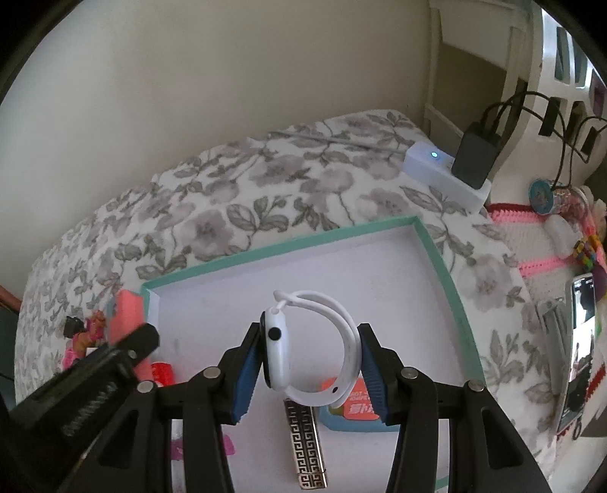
The white power strip at x=444, y=175 vs the white smartwatch at x=281, y=349: is the first one farther from the camera? Return a boolean.
true
Which of the patterned metal lighter at x=305, y=444 and the surface at x=135, y=144 is the camera farther from?
surface at x=135, y=144
Determine whether the tray at x=285, y=247 is located at a distance greater than 15 inches from the camera. Return a boolean.
false
How do the surface at x=226, y=217 and the surface at x=460, y=277 compare, which is closer to the camera?
surface at x=460, y=277
